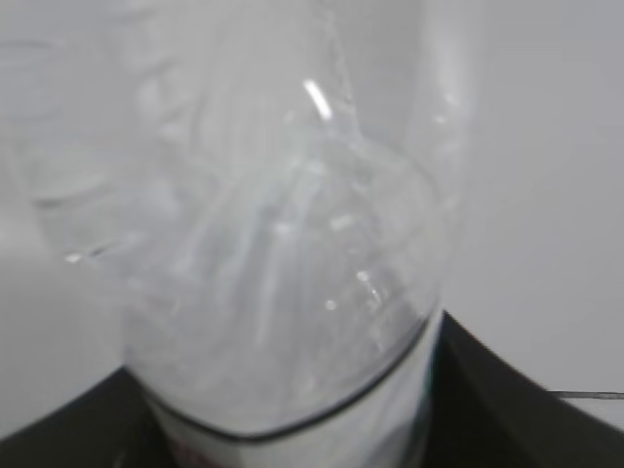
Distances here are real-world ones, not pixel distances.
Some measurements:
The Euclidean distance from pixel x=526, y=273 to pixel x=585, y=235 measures 4.3 cm.
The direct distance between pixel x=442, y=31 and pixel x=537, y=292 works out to 19.2 cm.
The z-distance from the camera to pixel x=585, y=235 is 30.7 cm.
